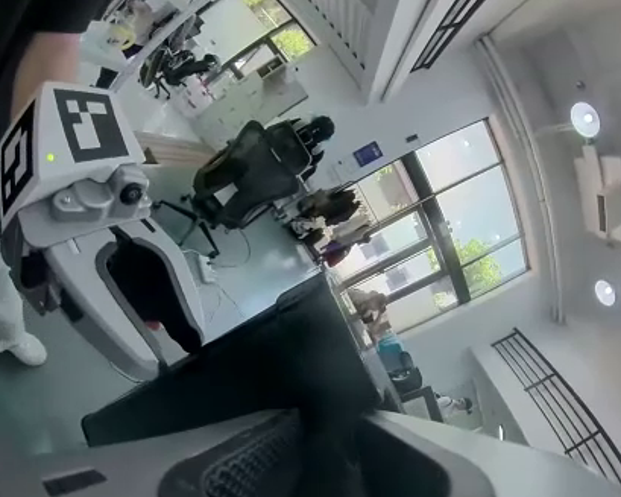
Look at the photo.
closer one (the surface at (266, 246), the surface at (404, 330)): the surface at (266, 246)
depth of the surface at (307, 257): 4.54 meters
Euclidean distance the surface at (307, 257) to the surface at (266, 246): 1.43 meters
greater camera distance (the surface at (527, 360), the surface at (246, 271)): the surface at (527, 360)
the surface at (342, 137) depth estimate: 3.97 meters
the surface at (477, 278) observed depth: 4.42 meters
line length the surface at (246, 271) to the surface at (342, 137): 2.92 meters
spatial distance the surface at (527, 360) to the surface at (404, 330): 2.93 meters
